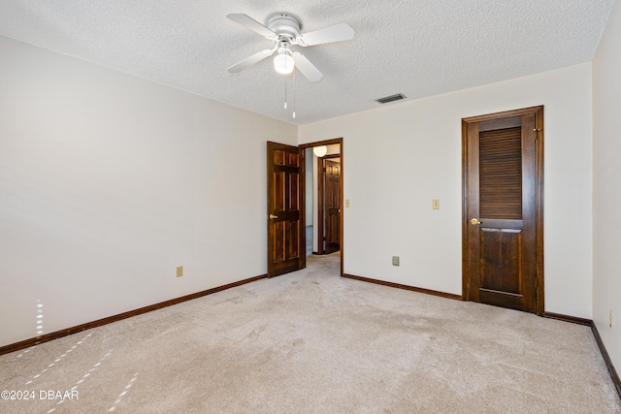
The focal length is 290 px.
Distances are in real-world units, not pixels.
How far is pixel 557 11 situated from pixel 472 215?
1949 millimetres

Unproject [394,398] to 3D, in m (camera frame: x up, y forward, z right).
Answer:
(-1.12, 1.71, 0.49)

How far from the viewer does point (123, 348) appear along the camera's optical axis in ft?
7.57

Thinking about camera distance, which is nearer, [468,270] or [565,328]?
[565,328]

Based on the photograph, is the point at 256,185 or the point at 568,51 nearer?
the point at 568,51

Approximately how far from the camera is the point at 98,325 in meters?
2.73

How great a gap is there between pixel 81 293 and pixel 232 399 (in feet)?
6.18

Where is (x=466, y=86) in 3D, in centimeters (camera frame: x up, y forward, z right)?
(134, 327, 173)

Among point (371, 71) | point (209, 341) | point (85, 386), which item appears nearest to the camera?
point (85, 386)

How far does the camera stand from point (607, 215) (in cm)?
208

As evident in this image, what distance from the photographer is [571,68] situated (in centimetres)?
274

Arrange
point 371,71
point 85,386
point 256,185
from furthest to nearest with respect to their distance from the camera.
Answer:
point 256,185 > point 371,71 > point 85,386

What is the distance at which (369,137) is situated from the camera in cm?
414

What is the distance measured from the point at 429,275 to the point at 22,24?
14.4 feet

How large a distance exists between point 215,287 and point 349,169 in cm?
247

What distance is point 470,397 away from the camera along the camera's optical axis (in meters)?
1.72

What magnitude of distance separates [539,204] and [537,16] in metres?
1.69

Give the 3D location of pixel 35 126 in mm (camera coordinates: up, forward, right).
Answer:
(660, 2408, -2255)

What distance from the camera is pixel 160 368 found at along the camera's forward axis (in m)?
2.03

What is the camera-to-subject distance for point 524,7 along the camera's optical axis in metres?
1.92

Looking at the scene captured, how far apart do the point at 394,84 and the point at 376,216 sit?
5.62ft

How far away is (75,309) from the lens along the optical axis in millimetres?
2602

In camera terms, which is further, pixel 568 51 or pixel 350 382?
pixel 568 51
